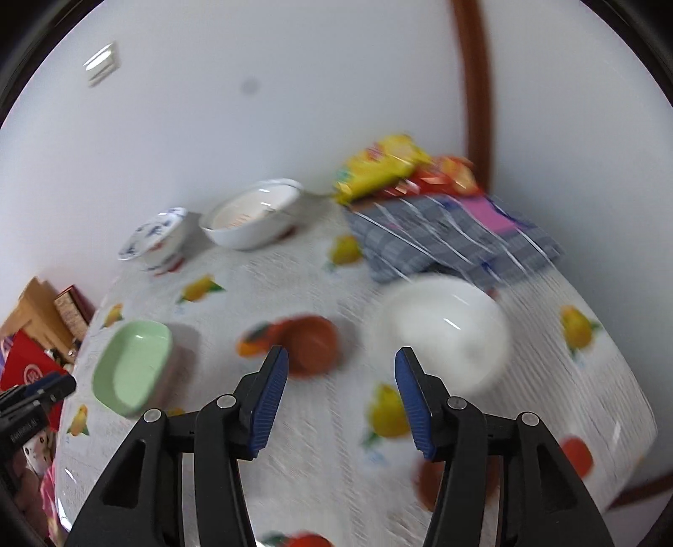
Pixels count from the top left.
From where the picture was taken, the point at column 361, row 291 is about 32.3 centimeters away.
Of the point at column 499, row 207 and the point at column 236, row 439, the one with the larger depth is the point at column 499, row 207.
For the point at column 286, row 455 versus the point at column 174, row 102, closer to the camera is the point at column 286, row 455.
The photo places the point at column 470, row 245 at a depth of 31.3 centimeters.
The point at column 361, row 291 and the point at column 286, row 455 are 20.8 centimeters apart.
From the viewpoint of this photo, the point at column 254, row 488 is 17.0 centimeters away.
